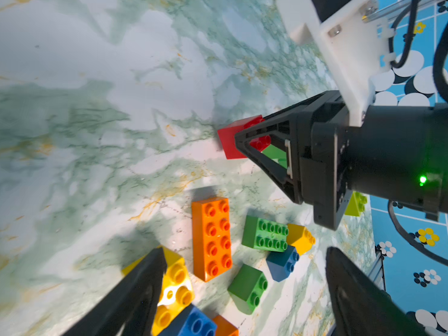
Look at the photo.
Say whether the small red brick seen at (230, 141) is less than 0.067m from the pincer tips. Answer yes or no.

No

